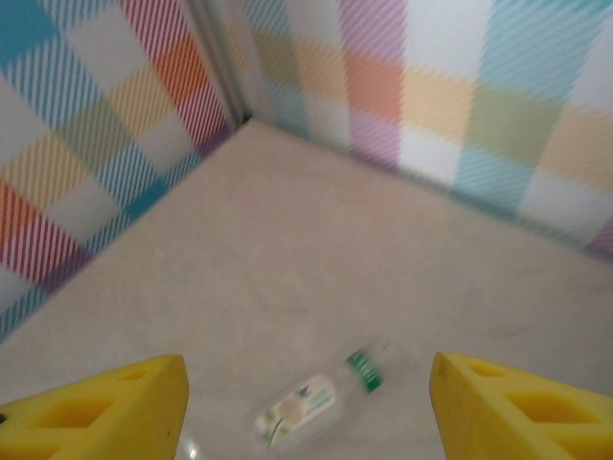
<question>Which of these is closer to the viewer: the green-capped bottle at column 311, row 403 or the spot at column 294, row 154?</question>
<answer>the green-capped bottle at column 311, row 403</answer>
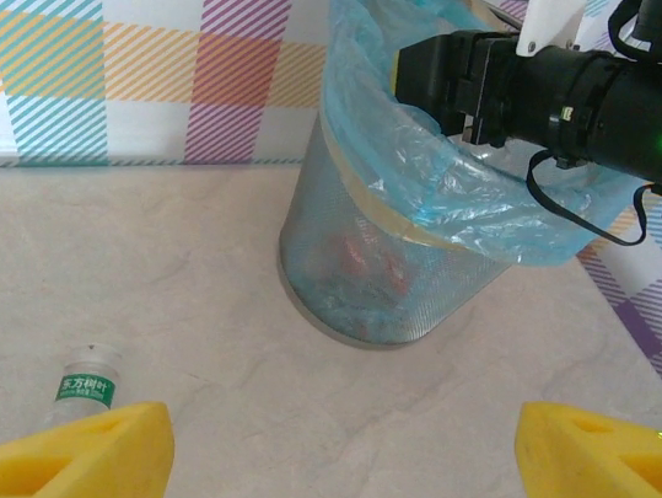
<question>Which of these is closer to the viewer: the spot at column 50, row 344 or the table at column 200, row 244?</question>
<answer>the spot at column 50, row 344</answer>
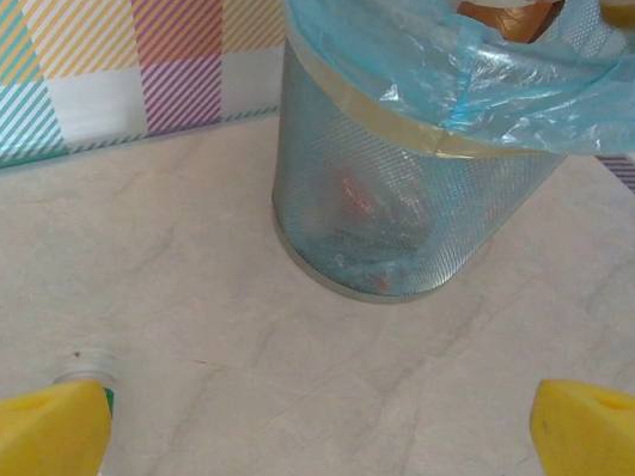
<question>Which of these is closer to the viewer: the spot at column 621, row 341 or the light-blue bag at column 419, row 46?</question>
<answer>the light-blue bag at column 419, row 46</answer>
